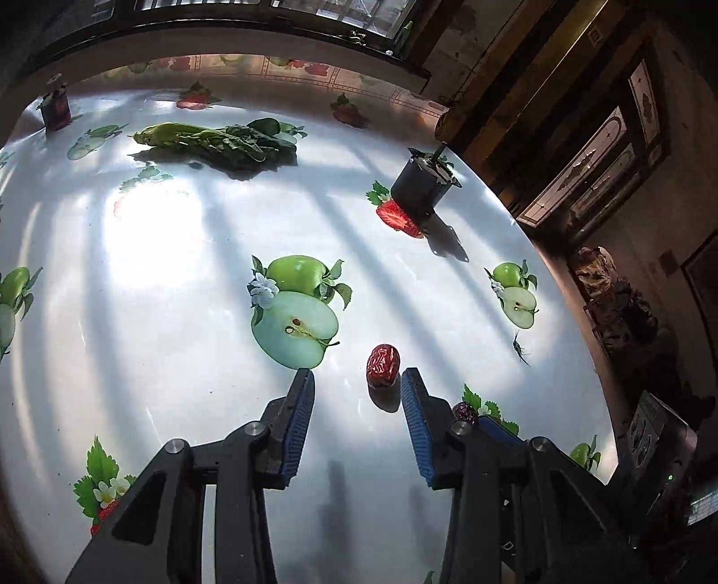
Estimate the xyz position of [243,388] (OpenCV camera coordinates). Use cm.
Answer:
(-6.5, 4.9, 14.4)

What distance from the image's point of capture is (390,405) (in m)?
0.175

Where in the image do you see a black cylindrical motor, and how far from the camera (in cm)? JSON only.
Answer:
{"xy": [422, 184], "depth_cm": 27.7}

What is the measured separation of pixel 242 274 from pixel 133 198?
13.6 cm

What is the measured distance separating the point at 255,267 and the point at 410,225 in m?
0.179

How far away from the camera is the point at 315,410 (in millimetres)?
154

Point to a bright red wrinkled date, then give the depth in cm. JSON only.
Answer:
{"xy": [383, 365], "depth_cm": 16.9}

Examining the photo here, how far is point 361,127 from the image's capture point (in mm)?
399

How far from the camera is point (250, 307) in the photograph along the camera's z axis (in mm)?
171

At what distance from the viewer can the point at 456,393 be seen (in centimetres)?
19.9

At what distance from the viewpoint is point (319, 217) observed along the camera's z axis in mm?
242

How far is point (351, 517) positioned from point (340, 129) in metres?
0.462

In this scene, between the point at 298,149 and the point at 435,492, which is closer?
the point at 435,492

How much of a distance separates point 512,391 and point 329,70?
1.751ft

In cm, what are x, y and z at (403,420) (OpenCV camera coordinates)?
(3.1, 7.9, 17.2)

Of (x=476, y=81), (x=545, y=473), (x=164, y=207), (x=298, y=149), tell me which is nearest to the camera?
(x=545, y=473)

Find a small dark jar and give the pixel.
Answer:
(56, 108)

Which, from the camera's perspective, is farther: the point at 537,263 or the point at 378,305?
the point at 537,263

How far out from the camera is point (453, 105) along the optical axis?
3.363ft

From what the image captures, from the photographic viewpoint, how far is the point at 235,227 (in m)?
0.198
